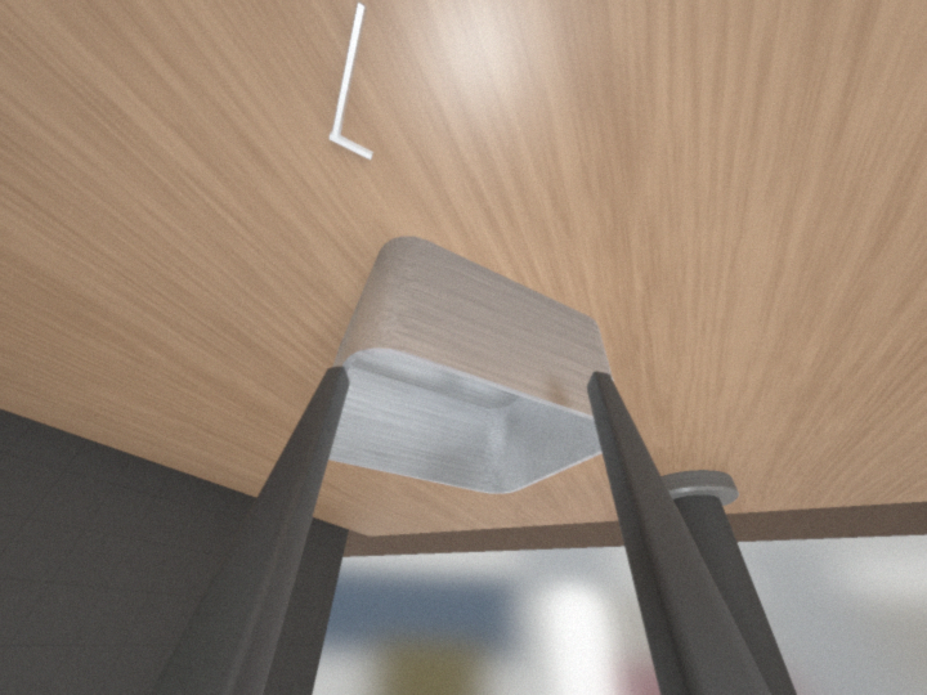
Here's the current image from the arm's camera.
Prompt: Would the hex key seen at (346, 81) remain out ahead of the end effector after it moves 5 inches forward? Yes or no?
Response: no

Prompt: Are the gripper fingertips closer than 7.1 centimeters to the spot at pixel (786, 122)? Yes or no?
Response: no

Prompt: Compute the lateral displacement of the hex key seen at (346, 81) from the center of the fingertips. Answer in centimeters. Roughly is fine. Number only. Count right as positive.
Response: -4

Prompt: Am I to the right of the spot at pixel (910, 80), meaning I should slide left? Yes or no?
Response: no

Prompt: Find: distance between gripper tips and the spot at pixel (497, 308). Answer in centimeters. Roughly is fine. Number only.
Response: 5

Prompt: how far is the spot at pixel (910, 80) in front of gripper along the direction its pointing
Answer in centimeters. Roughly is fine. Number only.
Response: 6

